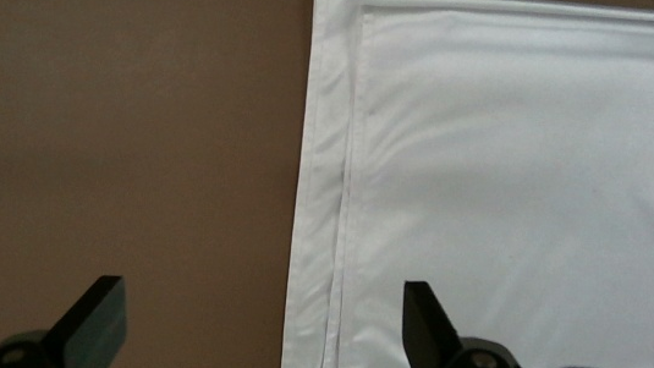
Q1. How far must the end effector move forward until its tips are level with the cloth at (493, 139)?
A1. Approximately 28.4 cm

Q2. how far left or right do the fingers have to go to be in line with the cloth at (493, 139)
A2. Right: 19.7 cm

